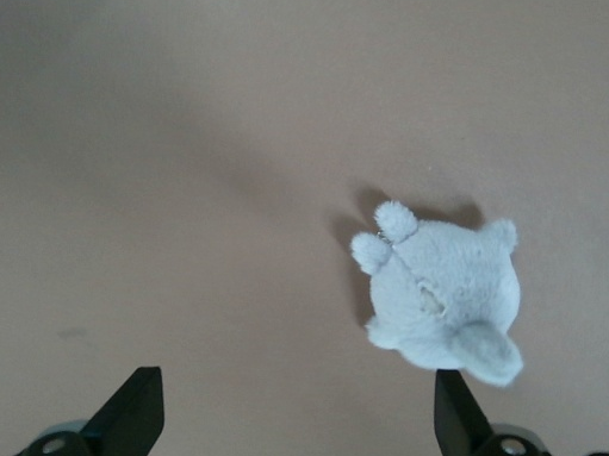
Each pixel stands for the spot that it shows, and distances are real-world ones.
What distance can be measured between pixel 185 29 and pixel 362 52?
112 millimetres

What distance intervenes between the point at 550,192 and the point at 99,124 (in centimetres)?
30.2

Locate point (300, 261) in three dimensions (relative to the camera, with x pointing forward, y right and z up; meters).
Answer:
(0.321, -0.002, -0.023)

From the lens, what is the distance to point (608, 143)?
0.294 metres

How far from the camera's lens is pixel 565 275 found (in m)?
0.315

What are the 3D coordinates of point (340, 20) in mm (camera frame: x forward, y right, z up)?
(285, 23, 130)

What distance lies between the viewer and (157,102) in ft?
0.985

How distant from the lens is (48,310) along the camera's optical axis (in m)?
0.336

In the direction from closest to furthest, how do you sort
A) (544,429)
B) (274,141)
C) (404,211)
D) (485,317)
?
(485,317) < (404,211) < (274,141) < (544,429)

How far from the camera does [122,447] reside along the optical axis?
126mm

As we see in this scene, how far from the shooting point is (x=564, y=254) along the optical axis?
312 millimetres

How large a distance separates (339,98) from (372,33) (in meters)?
0.044

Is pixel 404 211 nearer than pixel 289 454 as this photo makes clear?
Yes

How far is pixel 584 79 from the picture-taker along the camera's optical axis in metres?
0.285

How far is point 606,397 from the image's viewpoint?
0.335 m

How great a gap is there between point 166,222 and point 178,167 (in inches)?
1.52

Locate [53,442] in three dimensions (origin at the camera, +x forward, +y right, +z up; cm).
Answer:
(10.8, -5.7, -4.9)

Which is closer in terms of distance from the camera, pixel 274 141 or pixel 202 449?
pixel 274 141

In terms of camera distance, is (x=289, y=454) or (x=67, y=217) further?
(x=289, y=454)

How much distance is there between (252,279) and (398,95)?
158 millimetres

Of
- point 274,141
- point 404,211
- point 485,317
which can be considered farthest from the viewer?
point 274,141

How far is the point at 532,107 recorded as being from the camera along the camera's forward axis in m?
0.291

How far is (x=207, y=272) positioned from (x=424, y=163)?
0.543ft
